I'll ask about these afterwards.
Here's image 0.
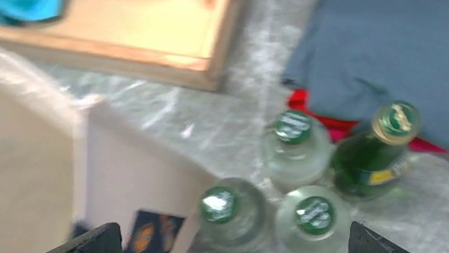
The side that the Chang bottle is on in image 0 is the right.
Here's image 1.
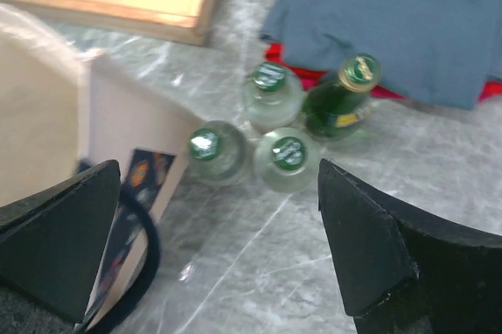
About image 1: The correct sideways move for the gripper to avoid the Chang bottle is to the left.
